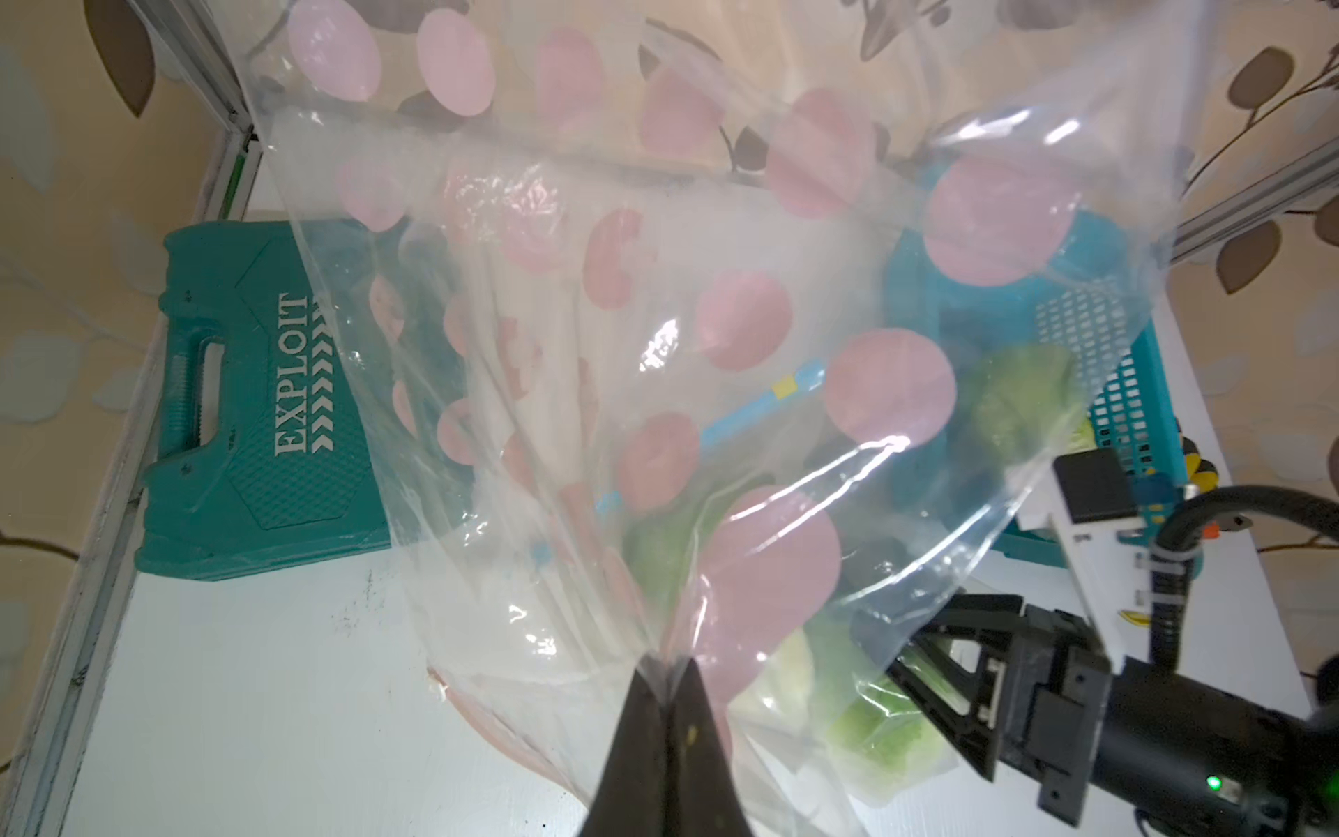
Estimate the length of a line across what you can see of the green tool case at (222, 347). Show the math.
Real size ≈ 26.9 cm
Opposite edges: (198, 225), (266, 570)
Size in the image = sqrt((266 - 198)^2 + (570 - 225)^2) = 352 px
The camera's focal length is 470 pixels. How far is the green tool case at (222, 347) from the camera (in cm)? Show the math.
Depth = focal length * real size / size in the image = 470 * 26.9 / 352 = 35.9 cm
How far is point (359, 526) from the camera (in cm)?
32.4
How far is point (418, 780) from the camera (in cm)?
32.8
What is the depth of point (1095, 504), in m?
0.224
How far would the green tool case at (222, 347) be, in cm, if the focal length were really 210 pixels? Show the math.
Depth = focal length * real size / size in the image = 210 * 26.9 / 352 = 16.0 cm
